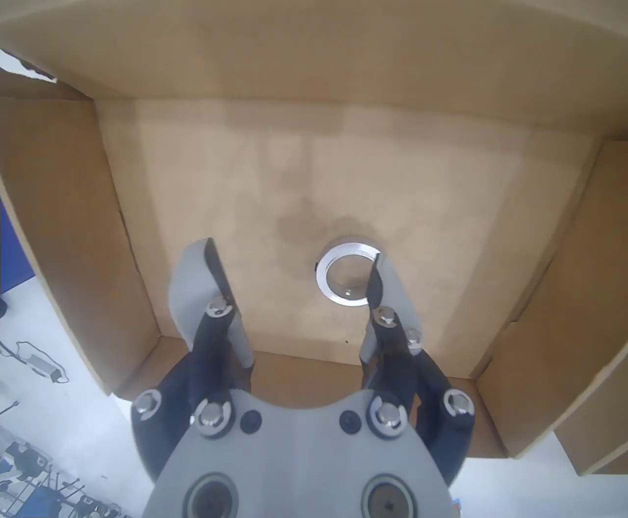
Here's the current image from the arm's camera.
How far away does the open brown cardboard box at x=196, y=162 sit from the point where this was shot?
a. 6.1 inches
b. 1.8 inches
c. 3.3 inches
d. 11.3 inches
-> a. 6.1 inches
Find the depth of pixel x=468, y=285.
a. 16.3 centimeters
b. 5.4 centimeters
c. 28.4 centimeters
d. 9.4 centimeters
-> a. 16.3 centimeters
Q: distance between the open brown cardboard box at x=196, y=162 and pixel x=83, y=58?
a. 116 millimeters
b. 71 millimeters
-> b. 71 millimeters
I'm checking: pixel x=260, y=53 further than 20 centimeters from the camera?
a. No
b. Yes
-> a. No
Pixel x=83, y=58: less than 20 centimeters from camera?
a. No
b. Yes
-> b. Yes
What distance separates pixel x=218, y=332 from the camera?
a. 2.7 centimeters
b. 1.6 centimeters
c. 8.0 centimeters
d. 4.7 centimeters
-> c. 8.0 centimeters
